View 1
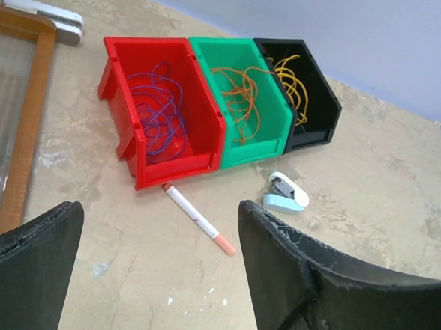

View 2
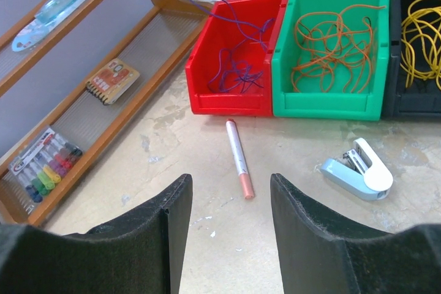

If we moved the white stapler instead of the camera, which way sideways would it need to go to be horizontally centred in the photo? Left
